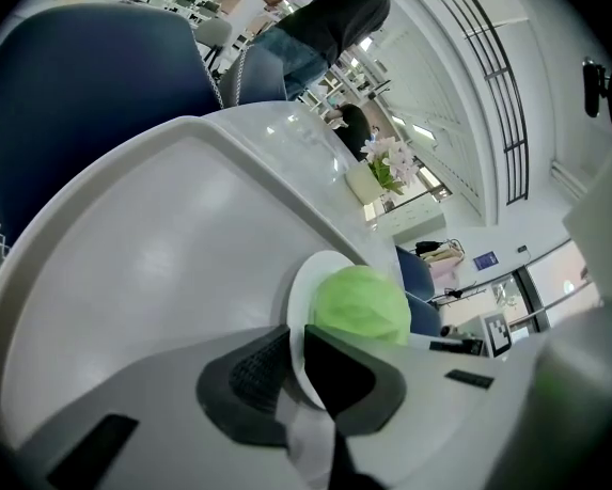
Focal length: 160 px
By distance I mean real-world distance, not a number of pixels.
Q1. How far does point (395, 145) sit from point (245, 228)? Roughly is fine.
A1. 45 cm

Q2. What's the depth to point (322, 151)? Roughly is fine.
A2. 43 cm

Q3. From the camera's point of view, is point (275, 151) or point (192, 373) farther away?
A3. point (275, 151)

Q4. How much distance separates the camera from point (230, 199)? Roughly is fine.
A4. 13 cm

Q5. Give me the depth of point (340, 144). Roughly is fine.
A5. 71 cm

Q6. distance camera point (395, 145)
Roughly is fine.
A6. 37 cm

Q7. Find the distance between point (245, 228) and the camera. Roughly is fine.
A7. 13 cm

